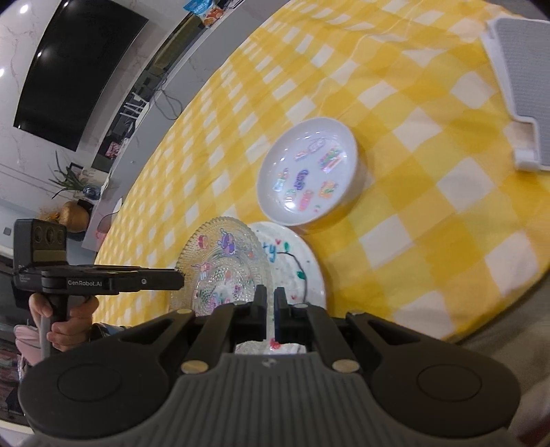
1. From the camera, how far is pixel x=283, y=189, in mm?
221 mm
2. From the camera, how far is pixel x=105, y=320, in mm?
532 mm
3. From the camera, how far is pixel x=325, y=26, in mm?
259 mm
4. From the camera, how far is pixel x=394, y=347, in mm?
61 mm
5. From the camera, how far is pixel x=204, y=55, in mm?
1281 mm
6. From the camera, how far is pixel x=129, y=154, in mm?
1659 mm
